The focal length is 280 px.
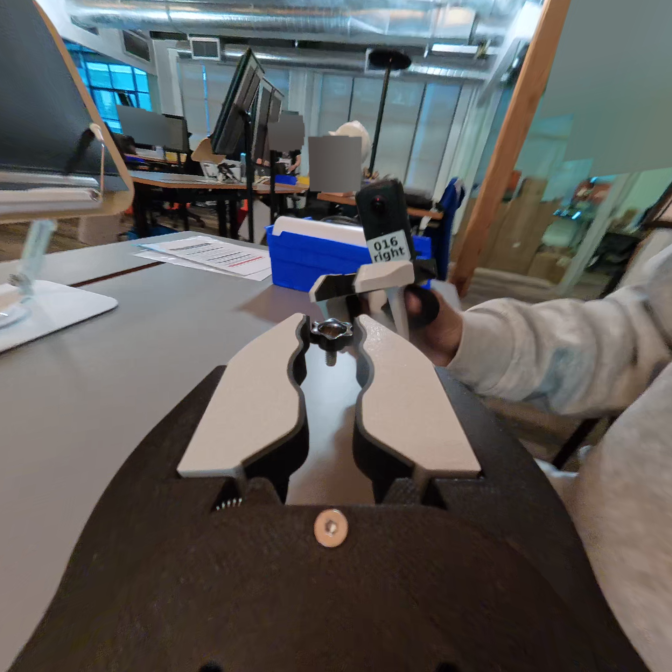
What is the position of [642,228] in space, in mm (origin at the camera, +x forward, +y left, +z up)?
(642, -698, 246)

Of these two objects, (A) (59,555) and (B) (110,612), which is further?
(A) (59,555)

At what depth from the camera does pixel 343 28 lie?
415.7 centimetres

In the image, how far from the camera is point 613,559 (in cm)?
19.7

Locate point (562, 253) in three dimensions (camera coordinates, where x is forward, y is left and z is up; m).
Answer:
(3.938, -3.170, 1.146)

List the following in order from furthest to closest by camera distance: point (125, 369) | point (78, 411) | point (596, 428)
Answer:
1. point (596, 428)
2. point (125, 369)
3. point (78, 411)

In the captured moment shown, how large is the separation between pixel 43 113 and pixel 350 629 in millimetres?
470

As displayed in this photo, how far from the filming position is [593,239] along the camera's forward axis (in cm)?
326.1

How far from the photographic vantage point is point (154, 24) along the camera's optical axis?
475.3 cm

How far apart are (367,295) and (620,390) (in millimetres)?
277

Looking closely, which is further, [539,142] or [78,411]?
[539,142]

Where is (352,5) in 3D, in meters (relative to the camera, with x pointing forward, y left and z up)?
(3.678, -0.221, 4.312)

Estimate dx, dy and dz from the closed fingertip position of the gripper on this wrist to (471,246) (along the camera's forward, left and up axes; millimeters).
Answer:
(2559, -1299, 848)

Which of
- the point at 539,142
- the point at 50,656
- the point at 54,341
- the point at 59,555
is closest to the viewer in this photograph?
the point at 50,656

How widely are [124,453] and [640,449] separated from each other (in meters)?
0.38

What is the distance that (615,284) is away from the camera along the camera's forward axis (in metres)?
2.35

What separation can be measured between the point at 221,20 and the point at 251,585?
690.7 cm

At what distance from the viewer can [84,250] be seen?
1.863 ft

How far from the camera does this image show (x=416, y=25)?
392.3 centimetres

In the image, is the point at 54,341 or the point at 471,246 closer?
the point at 54,341

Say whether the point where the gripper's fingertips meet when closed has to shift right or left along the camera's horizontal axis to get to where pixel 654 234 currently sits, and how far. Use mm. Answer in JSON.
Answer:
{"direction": "right", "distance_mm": 2481}

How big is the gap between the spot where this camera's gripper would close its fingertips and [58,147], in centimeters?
37.5

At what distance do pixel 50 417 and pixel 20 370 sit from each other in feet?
0.28

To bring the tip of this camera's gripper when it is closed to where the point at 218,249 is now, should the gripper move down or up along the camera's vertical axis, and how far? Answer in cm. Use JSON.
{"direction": "up", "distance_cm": 20.6}

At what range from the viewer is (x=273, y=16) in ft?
13.78

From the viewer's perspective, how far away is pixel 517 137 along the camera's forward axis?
2258 mm

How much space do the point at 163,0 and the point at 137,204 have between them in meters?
4.74
